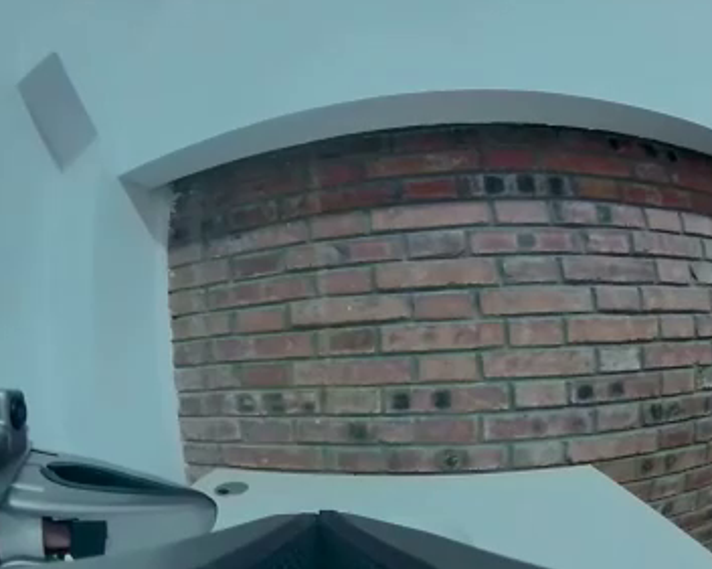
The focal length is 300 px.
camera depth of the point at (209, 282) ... 26 in.
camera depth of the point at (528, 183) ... 24 in.
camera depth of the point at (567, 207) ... 24 in.
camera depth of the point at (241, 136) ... 23 in.
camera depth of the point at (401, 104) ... 22 in.
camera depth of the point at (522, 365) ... 21 in.
